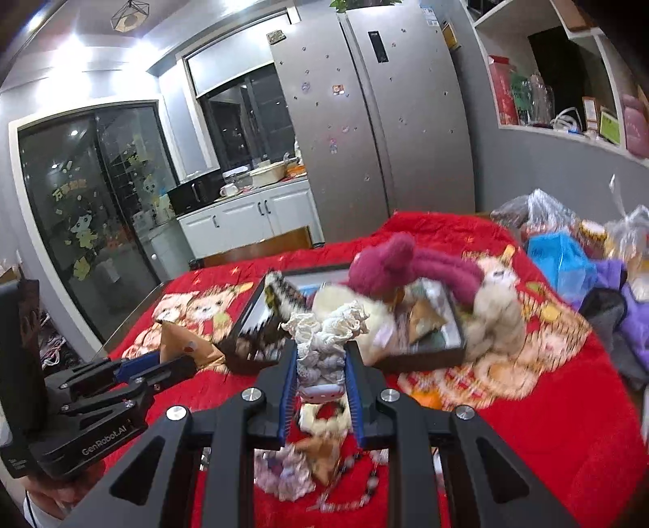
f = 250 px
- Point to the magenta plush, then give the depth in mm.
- x=390, y=264, 289 mm
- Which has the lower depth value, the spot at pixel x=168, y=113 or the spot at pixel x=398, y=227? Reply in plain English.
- Weighing the spot at pixel x=168, y=113 against the spot at pixel x=398, y=227 for camera distance, the nearer is the spot at pixel x=398, y=227.
